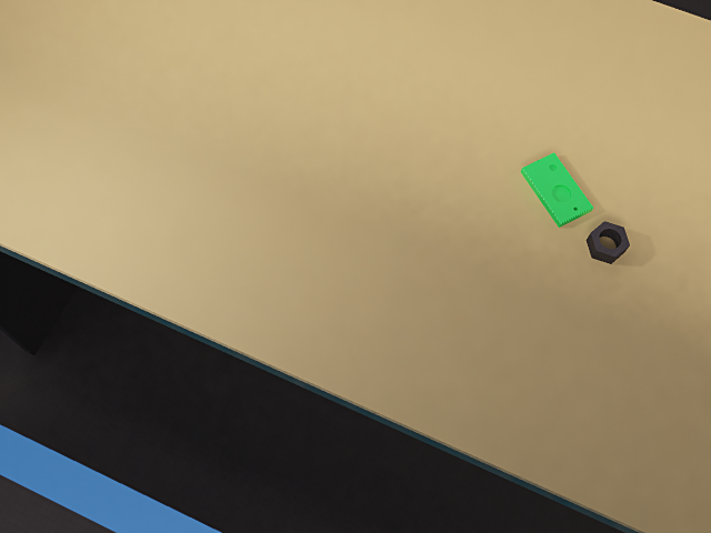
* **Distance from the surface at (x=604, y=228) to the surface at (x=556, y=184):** 0.08 metres
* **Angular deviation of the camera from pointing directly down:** 23 degrees
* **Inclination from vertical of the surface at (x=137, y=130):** 90 degrees
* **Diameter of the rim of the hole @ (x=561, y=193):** 0.02 metres
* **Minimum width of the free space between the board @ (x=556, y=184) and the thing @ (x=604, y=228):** 0.02 metres
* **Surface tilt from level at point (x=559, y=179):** 1 degree
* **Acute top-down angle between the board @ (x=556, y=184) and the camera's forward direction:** 29 degrees
